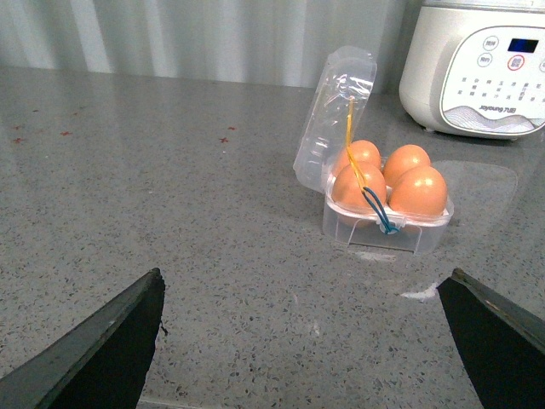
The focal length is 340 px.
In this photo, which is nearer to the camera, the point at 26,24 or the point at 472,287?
the point at 472,287

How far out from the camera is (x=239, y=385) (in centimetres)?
17.6

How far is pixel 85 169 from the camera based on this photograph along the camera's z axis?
1.198 feet

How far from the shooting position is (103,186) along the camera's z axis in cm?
33.7

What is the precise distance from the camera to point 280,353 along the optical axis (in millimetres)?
192

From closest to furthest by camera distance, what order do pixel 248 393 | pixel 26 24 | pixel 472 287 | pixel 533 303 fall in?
pixel 472 287
pixel 248 393
pixel 533 303
pixel 26 24

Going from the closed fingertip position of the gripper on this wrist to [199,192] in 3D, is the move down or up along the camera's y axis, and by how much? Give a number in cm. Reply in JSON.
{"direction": "up", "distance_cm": 3.8}

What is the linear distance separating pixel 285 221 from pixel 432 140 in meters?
0.321

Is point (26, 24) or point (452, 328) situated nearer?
point (452, 328)

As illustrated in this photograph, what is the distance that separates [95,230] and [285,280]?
16.2cm

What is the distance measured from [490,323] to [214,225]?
23.5cm

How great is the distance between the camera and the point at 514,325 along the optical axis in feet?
0.244

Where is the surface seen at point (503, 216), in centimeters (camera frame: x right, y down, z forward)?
(22.7, 0.6, 33.0)

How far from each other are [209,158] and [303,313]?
0.803ft

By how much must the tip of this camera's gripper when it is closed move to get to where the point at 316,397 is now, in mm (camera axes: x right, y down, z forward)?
(14, 74, 70)

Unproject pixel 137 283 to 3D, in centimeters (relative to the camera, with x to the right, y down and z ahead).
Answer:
(-3.6, 2.0, 9.0)

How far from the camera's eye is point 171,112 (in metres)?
0.549

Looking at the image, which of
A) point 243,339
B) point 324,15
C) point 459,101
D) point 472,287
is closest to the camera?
point 472,287

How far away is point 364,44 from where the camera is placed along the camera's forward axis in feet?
2.284

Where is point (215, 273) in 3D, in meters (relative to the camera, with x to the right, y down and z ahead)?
(-0.040, 0.046, 0.242)

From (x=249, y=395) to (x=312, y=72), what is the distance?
27.21 inches

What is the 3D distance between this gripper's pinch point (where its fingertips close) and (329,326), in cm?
12.1

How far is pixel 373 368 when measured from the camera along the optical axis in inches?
7.35

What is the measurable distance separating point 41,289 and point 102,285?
1.54 inches

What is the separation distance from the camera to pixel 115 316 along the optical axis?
0.076 meters

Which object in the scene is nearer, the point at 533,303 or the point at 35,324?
the point at 35,324

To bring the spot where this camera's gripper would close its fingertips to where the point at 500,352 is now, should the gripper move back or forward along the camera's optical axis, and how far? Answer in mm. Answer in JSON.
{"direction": "back", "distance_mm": 23}
